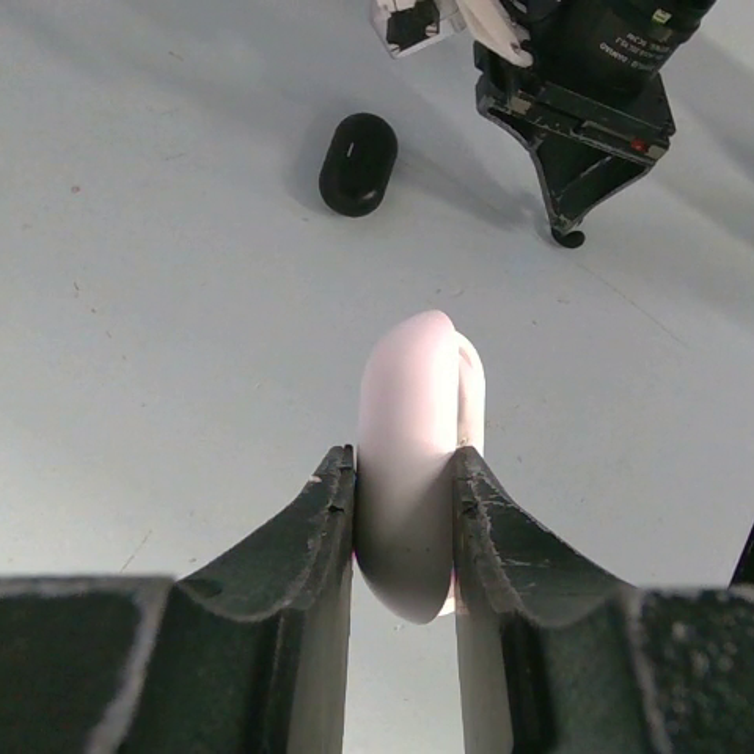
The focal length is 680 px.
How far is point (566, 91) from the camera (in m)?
0.311
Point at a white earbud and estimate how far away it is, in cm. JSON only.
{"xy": [423, 384], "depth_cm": 13.6}
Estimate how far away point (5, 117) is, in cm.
37.2
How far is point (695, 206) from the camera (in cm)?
48.2
